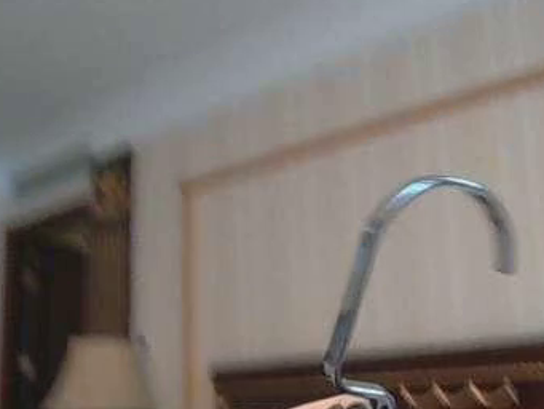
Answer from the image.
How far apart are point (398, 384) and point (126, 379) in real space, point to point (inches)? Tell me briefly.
The real-world distance between point (398, 384) and point (126, 379) is approximately 44.0 inches.

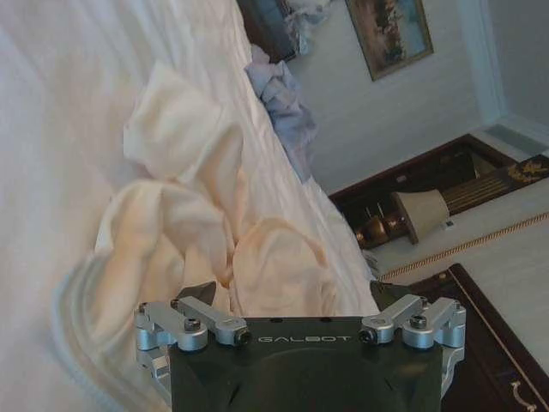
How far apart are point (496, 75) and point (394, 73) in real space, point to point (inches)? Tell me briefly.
The real-world distance between point (496, 75) and point (394, 73) is approximately 39.4 inches.

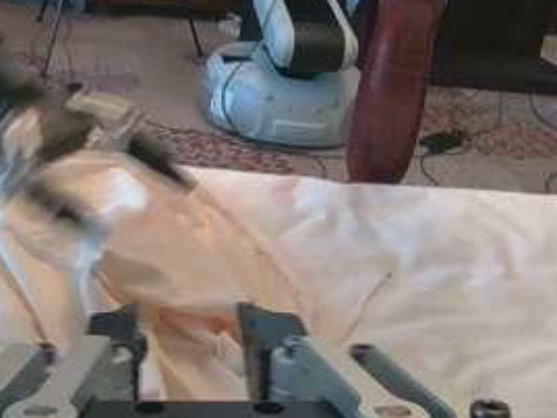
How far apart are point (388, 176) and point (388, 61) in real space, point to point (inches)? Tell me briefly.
The real-world distance between point (388, 176) and point (388, 61) is approximately 6.6 inches.

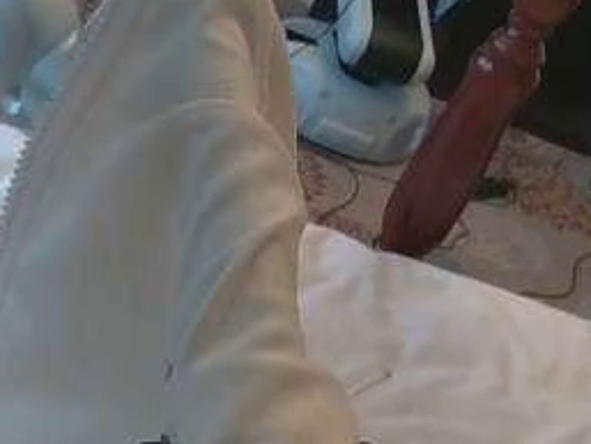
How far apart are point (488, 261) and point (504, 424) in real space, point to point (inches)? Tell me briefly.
The real-world distance between point (488, 261) and point (504, 424) is approximately 71.9 inches.

